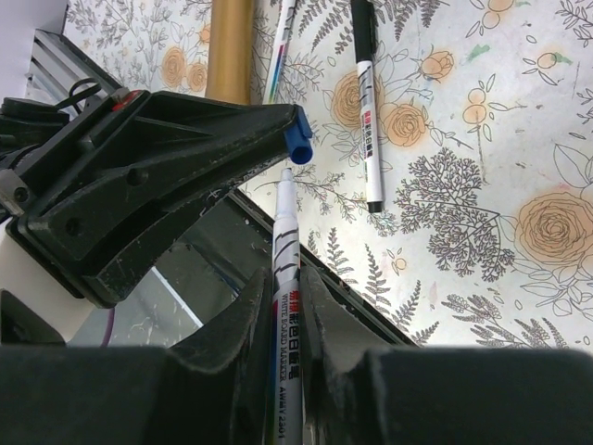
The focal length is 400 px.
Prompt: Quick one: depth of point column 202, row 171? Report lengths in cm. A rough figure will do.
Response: Roughly 19 centimeters

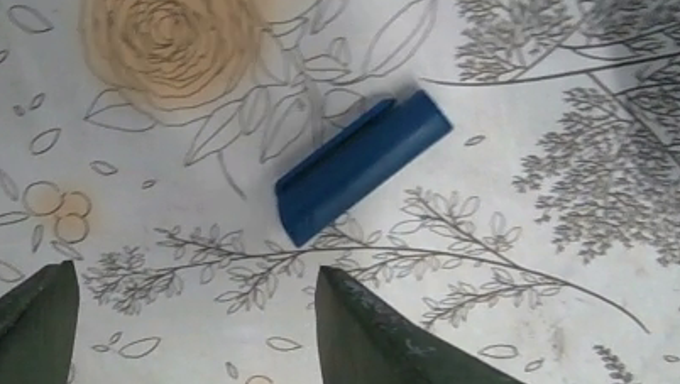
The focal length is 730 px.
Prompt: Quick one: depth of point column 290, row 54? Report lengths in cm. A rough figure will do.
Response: Roughly 16 centimeters

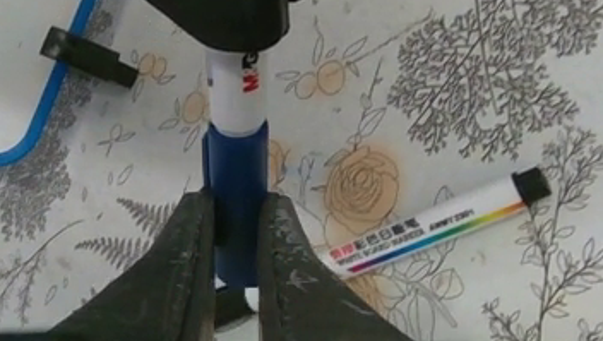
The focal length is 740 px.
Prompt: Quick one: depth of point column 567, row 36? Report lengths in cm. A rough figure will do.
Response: Roughly 22 centimeters

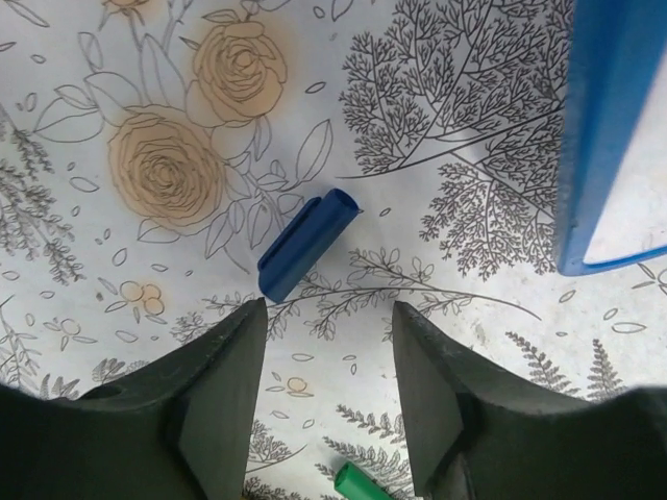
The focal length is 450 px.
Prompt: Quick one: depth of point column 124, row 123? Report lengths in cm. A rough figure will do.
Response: Roughly 14 centimeters

